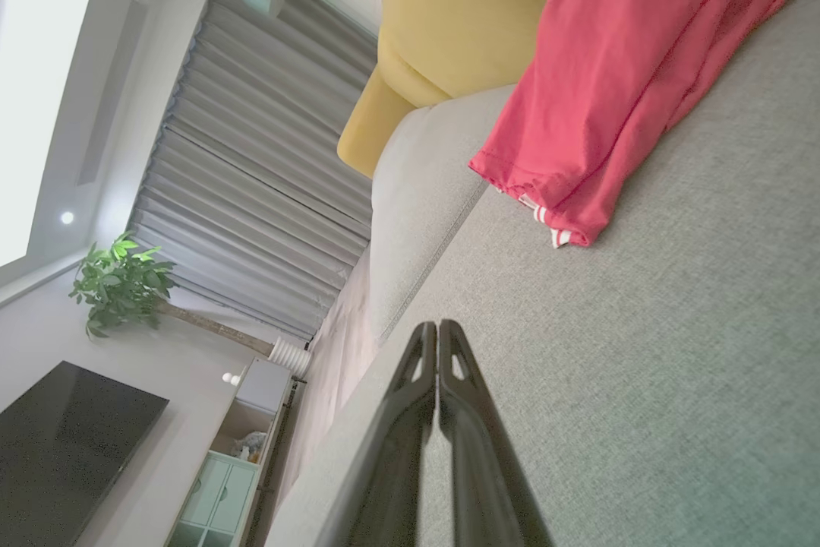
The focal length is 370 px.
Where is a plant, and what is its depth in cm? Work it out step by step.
Location: (121, 282)
Edge pixels: (101, 337), (139, 245)
Apparent size = sqrt((139 - 101)^2 + (337 - 245)^2) = 100 px
Physical size ≈ 78.7 cm
Distance from the camera = focal length * physical size / apparent size = 370 * 78.7 / 100 = 291.2 cm
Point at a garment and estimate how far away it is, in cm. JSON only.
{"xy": [600, 99], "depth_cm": 20.4}
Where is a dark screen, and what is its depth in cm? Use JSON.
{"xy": [39, 449], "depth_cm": 188.7}
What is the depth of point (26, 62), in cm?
188.3
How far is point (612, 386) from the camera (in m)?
0.163
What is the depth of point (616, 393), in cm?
16.0
